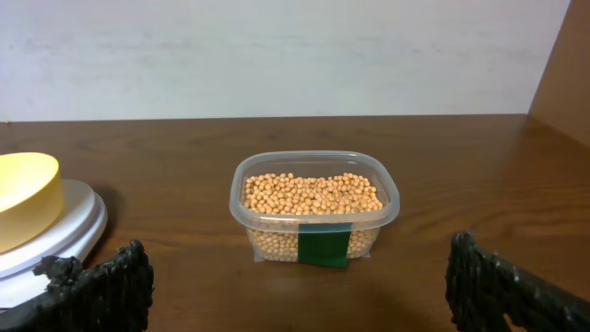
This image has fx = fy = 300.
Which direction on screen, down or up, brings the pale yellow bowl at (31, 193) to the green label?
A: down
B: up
A
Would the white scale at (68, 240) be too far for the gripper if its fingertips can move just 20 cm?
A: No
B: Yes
B
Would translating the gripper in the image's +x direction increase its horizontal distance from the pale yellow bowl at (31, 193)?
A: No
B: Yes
B
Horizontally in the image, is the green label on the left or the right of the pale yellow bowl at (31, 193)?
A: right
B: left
A
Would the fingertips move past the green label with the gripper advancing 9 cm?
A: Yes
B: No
B
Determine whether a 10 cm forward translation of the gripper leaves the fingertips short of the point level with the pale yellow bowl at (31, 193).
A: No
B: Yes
B
